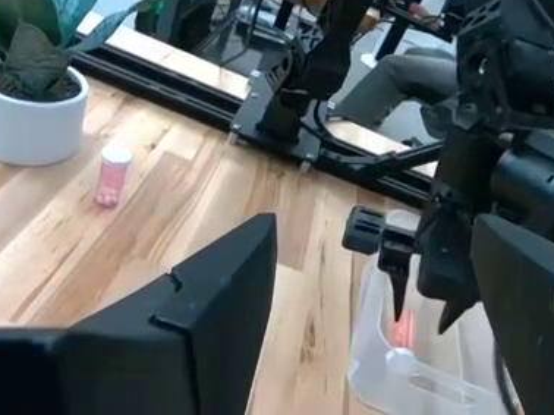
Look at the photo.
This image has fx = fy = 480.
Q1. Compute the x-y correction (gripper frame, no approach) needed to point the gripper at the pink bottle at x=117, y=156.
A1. left 22.4 cm, then down 10.0 cm

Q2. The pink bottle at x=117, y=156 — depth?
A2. 45.1 cm

